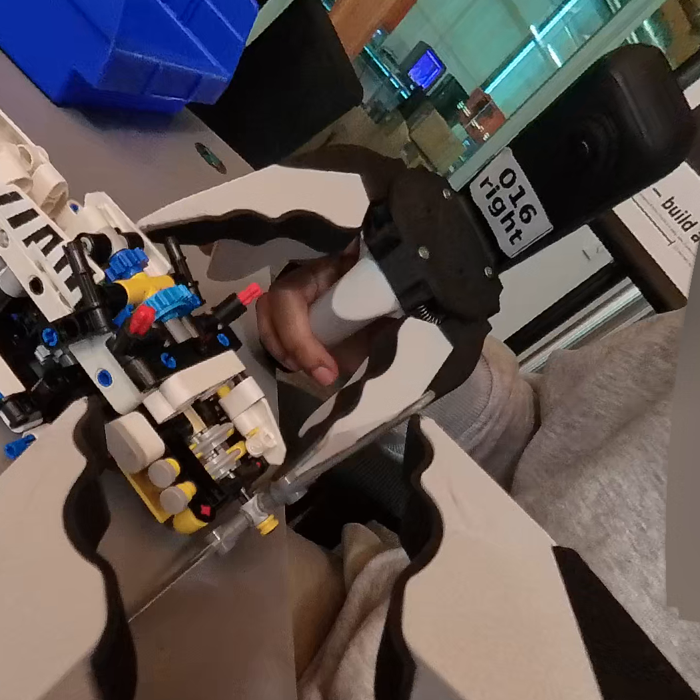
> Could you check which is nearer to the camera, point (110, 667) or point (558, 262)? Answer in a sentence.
Of point (110, 667) and point (558, 262), the shallower in depth is point (110, 667).
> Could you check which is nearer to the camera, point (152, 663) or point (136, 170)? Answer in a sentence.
Of point (152, 663) and point (136, 170), the shallower in depth is point (152, 663).
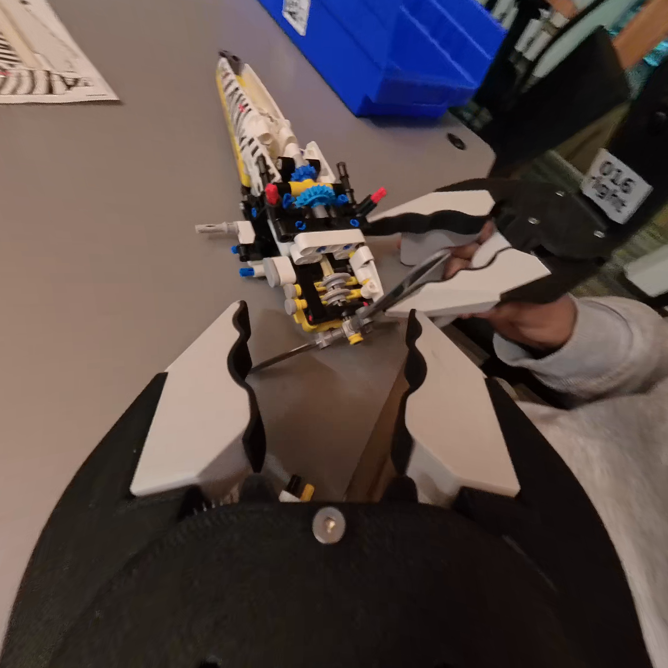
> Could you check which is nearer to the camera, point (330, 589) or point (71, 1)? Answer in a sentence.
Of point (330, 589) and point (71, 1), the shallower in depth is point (330, 589).
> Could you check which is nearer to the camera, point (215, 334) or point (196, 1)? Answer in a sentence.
Of point (215, 334) and point (196, 1), the shallower in depth is point (215, 334).
